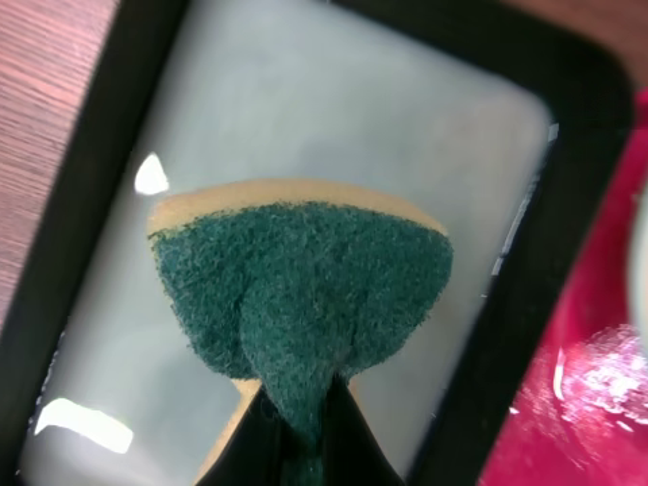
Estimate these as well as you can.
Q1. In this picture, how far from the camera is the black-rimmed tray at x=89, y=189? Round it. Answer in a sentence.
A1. The estimated depth of the black-rimmed tray at x=89, y=189 from the camera is 7 in.

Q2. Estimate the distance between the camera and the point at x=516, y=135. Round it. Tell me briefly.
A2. The camera depth at the point at x=516, y=135 is 8 in.

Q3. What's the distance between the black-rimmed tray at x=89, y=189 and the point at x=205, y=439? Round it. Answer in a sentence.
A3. The real-world distance between the black-rimmed tray at x=89, y=189 and the point at x=205, y=439 is approximately 5 in.

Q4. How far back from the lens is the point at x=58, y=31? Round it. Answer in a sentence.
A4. The photo places the point at x=58, y=31 at a depth of 7 in.

